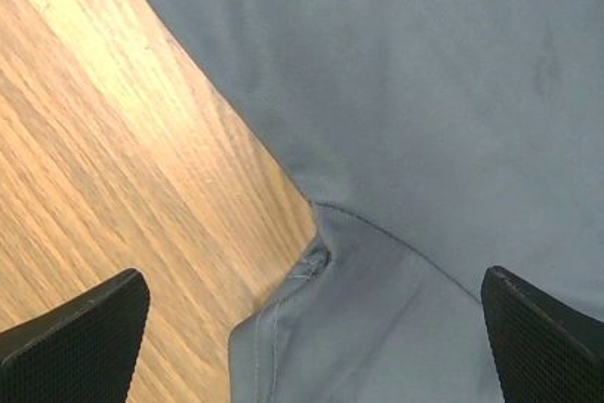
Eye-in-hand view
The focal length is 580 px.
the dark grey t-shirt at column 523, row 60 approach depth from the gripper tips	9.6 centimeters.
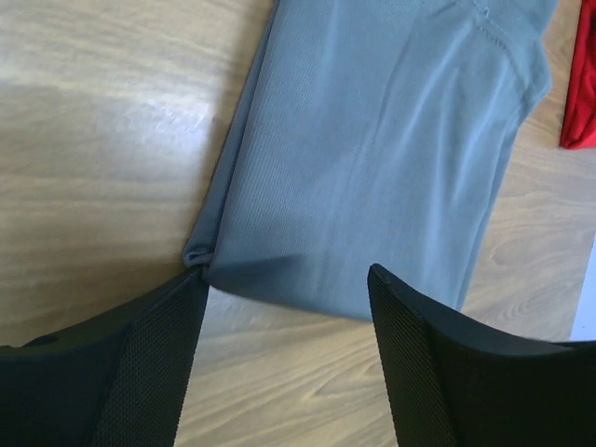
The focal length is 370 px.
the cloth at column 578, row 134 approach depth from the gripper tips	23.2 centimeters.
